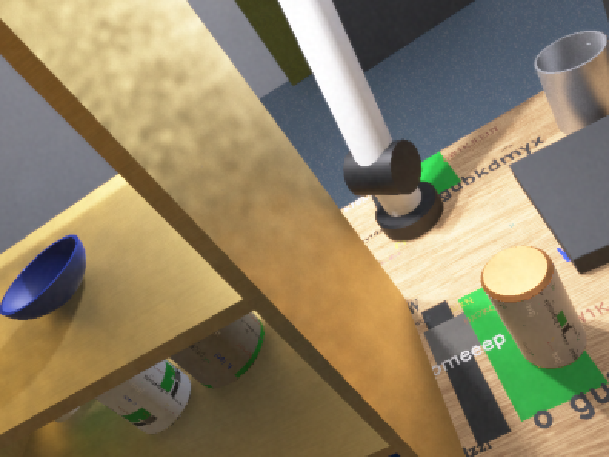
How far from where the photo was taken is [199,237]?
26.1cm

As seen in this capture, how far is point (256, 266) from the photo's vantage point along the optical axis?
296 millimetres

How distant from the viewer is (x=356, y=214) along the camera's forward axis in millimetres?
917

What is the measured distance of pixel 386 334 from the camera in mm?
506

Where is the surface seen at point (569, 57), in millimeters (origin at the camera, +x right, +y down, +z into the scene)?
(372, -240, 757)

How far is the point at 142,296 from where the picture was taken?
352 millimetres

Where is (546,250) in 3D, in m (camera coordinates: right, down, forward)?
(0.291, 0.026, 0.654)

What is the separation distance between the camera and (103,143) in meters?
0.227

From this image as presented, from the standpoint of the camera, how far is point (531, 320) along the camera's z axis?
50.1 centimetres

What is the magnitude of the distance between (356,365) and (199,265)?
0.127 m

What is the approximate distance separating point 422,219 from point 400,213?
0.110 ft

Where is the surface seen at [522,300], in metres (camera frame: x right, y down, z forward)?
(0.194, 0.064, 0.484)

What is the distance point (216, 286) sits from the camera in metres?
0.310

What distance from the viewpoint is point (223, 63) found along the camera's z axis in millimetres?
484
